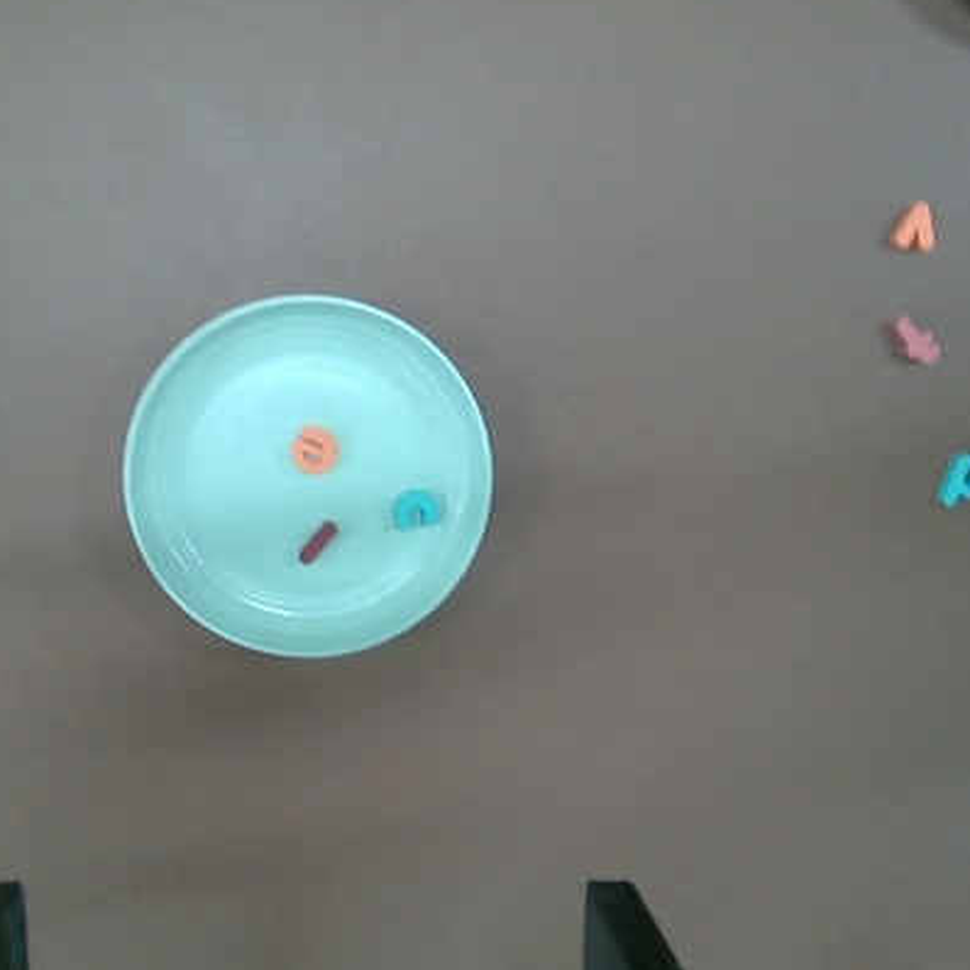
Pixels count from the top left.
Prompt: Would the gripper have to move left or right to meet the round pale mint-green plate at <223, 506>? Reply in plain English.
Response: To reach the round pale mint-green plate at <223, 506>, the hand has to go left.

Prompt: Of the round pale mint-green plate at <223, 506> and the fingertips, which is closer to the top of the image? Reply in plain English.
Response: The round pale mint-green plate at <223, 506> is nearer the top of the image than the fingertips.

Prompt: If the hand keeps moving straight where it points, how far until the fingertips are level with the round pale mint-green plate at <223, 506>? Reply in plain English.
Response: The forward distance from the fingertips along the gripper's pointing direction to the round pale mint-green plate at <223, 506> is 37.3 cm.

